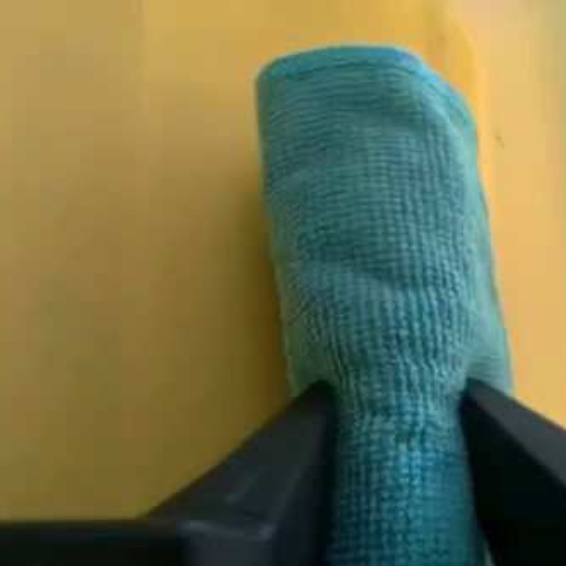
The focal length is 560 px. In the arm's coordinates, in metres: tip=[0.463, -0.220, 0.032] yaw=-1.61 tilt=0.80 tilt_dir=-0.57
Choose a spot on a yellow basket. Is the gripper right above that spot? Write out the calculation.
Yellow basket: at (33, 257)
Where the gripper would land: (397, 405)
Offset right in the picture: about -0.069 m
Offset up in the picture: about 0.030 m
Picture right, in the arm's axes = (cos(yaw), sin(yaw)) = (cos(-1.61), sin(-1.61)) = (-0.039, -0.999)
Picture up, in the arm's axes = (-sin(yaw), cos(yaw)) = (0.999, -0.039)
Move = offset right * picture right + offset up * picture up = -0.069 * (-0.039, -0.999) + 0.030 * (0.999, -0.039) = (0.033, 0.068) m
Target = tip + move = (0.463, -0.220) + (0.033, 0.068) = (0.496, -0.152) m
Length of the move = sqrt(0.033^2 + 0.068^2) = 0.076 m
Lined up (within 0.02 m)? 0.076 >= 0.02, so no
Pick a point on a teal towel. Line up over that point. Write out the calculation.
Teal towel: at (382, 257)
Where the gripper would land: (397, 405)
Offset right in the picture: about -0.014 m
Offset up in the picture: about 0.022 m
Picture right, in the arm's axes = (cos(yaw), sin(yaw)) = (cos(-1.61), sin(-1.61)) = (-0.039, -0.999)
Picture up, in the arm's axes = (-sin(yaw), cos(yaw)) = (0.999, -0.039)
Move = offset right * picture right + offset up * picture up = -0.014 * (-0.039, -0.999) + 0.022 * (0.999, -0.039) = (0.023, 0.013) m
Target = tip + move = (0.463, -0.220) + (0.023, 0.013) = (0.486, -0.207) m
Length of the move = sqrt(0.023^2 + 0.013^2) = 0.026 m
Already lined up (within 0.02 m)? 0.026 >= 0.02, so no
